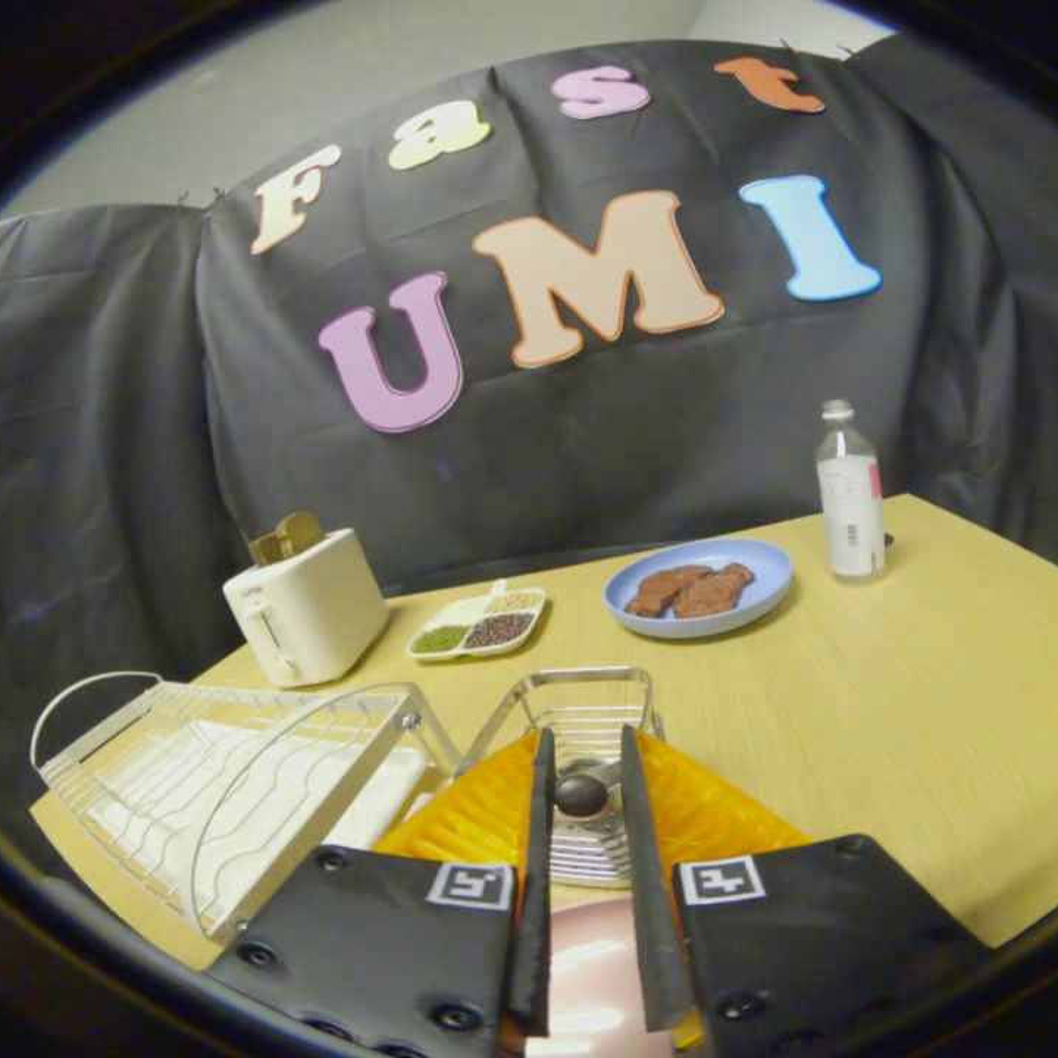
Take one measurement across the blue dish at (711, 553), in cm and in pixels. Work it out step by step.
Actual size ~ 19.2 cm
Opposite edges: (610, 607), (792, 570)
Apparent size = sqrt((792 - 610)**2 + (607 - 570)**2) = 186 px
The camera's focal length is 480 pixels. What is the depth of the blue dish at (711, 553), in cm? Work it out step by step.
Depth = focal length * actual size / apparent size = 480 * 19.2 / 186 = 49.5 cm
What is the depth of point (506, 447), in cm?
79.6
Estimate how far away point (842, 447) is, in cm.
38.6
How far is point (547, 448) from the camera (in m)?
0.786
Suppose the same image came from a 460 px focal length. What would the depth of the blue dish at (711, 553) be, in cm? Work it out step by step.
Depth = focal length * actual size / apparent size = 460 * 19.2 / 186 = 47.5 cm
